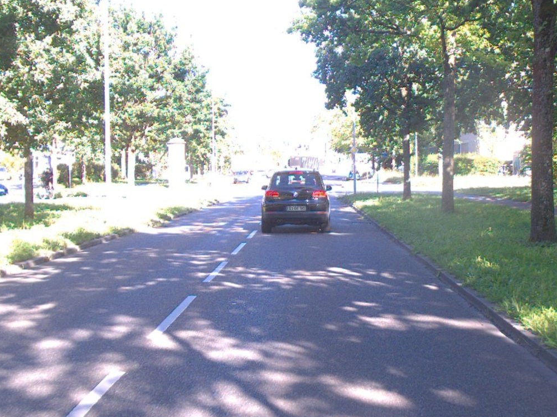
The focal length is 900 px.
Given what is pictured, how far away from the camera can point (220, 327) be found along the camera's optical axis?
9.07m

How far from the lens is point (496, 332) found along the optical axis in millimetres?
8743

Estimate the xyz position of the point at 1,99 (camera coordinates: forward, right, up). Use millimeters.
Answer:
(17741, -5341, 2027)

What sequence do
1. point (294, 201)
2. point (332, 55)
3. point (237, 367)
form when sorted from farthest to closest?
point (332, 55) → point (294, 201) → point (237, 367)

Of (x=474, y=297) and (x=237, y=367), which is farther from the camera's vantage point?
(x=474, y=297)

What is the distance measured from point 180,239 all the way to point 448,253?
8.73 metres

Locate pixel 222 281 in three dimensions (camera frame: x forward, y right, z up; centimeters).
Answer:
(1283, -78, -99)

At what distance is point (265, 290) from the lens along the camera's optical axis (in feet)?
39.3

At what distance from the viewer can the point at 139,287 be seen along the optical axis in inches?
494

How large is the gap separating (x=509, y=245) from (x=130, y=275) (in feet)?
21.5

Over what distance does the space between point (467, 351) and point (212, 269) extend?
288 inches

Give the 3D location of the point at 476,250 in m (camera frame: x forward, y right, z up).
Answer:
(14.91, 3.31, -0.67)

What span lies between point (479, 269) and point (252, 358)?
19.3 ft

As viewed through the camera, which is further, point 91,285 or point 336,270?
point 336,270

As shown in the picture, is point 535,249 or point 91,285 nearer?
point 91,285

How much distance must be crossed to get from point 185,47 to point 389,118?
15.9 meters

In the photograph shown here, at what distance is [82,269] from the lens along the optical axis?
15573 mm

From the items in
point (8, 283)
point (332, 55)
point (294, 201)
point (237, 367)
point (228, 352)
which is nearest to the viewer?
point (237, 367)

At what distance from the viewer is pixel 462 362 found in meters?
7.34

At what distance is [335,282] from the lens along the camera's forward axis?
12841 mm

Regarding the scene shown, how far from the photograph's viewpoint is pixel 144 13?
5002 cm

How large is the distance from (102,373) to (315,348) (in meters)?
1.94

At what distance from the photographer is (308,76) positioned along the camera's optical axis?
40242mm
